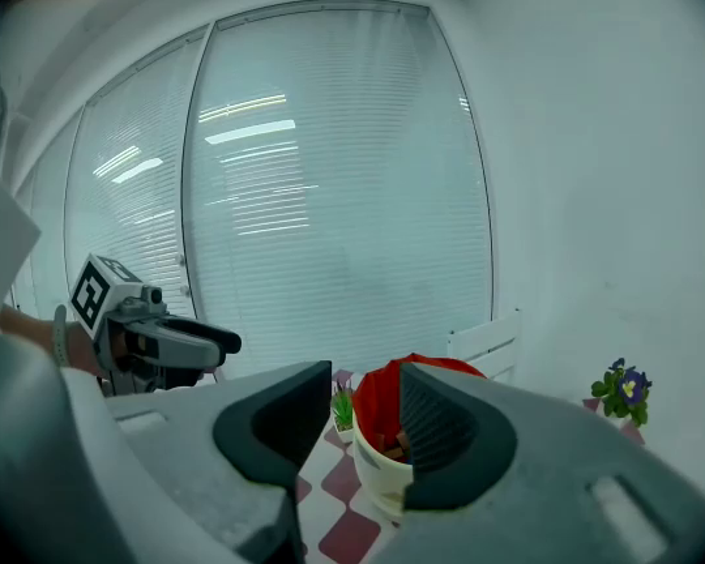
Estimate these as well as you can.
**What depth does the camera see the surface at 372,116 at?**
About 54.7 cm.

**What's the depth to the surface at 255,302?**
About 62.3 cm.

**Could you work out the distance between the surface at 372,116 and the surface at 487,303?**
About 81.5 cm.

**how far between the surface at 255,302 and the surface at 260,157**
About 48.0 cm.

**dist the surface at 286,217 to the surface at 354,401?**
About 54.3 cm.

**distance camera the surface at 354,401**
About 24.4 cm.

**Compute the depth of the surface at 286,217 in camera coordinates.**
About 58.9 cm.

